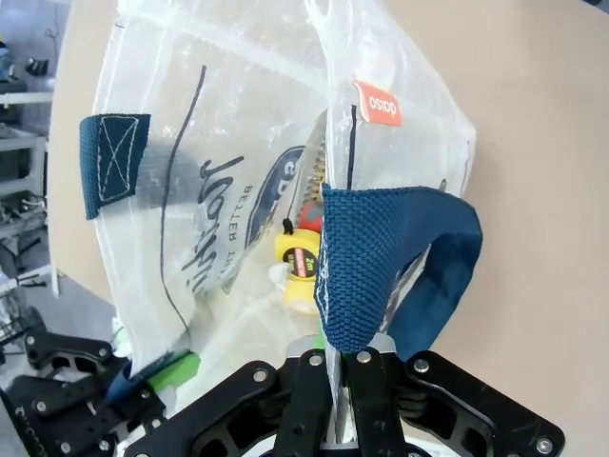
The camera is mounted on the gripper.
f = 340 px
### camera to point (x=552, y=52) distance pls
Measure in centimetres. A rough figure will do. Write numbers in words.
twenty-six centimetres

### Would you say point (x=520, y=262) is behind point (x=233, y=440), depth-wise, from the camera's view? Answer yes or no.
yes

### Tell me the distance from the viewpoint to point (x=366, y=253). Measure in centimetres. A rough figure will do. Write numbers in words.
nine centimetres

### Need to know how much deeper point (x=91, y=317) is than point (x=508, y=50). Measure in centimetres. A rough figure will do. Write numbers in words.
one hundred seventy-four centimetres

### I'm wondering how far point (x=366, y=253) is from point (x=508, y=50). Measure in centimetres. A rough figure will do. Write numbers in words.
thirty-three centimetres

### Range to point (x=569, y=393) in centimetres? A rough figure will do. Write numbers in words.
thirty-two centimetres

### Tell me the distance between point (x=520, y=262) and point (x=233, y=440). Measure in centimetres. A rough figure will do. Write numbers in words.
thirty-four centimetres

